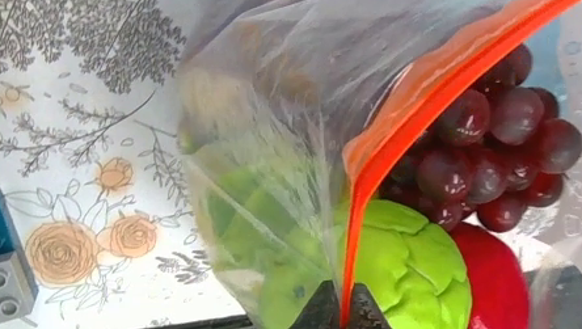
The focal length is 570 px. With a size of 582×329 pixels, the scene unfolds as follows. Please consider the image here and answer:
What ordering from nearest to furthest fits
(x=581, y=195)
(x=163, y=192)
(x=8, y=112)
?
1. (x=581, y=195)
2. (x=8, y=112)
3. (x=163, y=192)

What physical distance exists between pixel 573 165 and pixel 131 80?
0.248m

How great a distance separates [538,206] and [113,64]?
0.246 metres

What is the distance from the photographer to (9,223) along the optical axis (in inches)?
12.81

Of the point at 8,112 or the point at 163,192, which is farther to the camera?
the point at 163,192

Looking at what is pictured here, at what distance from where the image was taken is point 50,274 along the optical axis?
34.3 cm

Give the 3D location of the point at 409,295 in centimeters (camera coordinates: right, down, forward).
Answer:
(3.6, 4.0, 16.6)

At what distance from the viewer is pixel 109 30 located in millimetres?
337

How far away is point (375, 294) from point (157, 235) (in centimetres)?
22.4

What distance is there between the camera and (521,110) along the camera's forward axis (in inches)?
7.27

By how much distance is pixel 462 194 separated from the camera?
193 mm

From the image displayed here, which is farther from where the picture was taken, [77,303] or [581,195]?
[77,303]

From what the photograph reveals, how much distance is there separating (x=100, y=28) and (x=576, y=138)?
260 millimetres

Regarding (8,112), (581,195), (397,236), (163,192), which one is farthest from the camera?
(163,192)

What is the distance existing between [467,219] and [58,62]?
0.792 feet

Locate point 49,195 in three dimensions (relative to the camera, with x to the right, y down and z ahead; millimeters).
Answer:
(-138, 19, 339)

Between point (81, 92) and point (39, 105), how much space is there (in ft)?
0.075

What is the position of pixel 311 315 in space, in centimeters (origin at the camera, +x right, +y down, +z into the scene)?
(0.4, 3.1, 11.2)

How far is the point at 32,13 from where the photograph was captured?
0.326m

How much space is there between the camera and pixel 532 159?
193 mm

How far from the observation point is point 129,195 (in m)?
0.351

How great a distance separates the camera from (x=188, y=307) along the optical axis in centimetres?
37.0

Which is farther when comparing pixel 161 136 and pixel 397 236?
pixel 161 136
